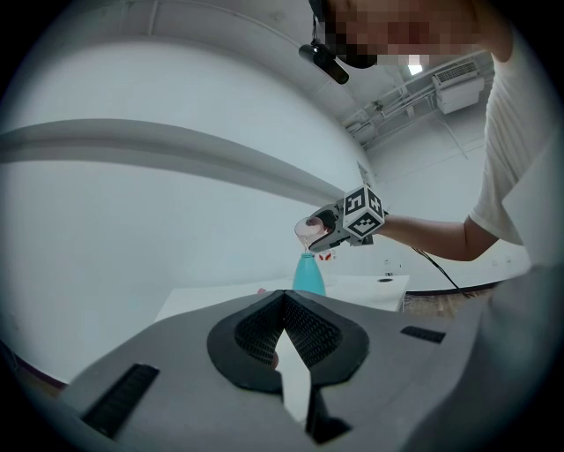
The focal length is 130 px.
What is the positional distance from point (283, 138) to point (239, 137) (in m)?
0.366

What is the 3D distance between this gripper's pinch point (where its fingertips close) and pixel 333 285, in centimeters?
48.5

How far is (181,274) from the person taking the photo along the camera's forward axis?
504 mm

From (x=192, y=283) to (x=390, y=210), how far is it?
2943mm

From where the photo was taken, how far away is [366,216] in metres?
0.230

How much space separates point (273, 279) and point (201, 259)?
0.423 metres

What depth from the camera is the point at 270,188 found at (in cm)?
91.4

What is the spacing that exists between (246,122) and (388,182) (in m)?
2.729

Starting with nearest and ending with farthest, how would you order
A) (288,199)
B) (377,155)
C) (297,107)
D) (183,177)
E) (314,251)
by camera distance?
1. (314,251)
2. (183,177)
3. (288,199)
4. (297,107)
5. (377,155)

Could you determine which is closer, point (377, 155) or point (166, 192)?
point (166, 192)

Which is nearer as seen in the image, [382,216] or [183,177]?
[382,216]

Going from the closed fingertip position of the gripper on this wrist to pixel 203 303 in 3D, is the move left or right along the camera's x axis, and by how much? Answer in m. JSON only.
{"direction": "left", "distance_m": 0.240}

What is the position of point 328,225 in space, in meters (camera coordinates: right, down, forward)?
(0.137, -0.003, 0.385)

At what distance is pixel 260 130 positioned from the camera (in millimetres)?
761

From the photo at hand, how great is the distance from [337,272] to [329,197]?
2.466 feet

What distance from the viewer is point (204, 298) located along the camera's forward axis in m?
0.365

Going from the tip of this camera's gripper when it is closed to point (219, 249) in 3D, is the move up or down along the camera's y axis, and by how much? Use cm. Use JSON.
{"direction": "down", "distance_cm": 6.3}

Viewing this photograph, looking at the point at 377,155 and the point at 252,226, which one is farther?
the point at 377,155

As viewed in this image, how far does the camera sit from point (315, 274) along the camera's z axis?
274mm

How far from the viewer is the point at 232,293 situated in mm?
450

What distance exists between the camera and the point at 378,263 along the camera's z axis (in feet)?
6.048

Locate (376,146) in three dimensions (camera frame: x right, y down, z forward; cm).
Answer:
(209.6, -177.4, 233.6)

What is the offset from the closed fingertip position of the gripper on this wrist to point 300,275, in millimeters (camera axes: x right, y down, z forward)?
(30, 52, 164)

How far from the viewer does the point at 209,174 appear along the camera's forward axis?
67.7 cm

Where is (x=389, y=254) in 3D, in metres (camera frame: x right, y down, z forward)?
(1.867, 0.487, 1.922)

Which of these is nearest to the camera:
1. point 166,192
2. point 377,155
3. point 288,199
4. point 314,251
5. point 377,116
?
point 314,251

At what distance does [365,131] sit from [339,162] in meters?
1.686
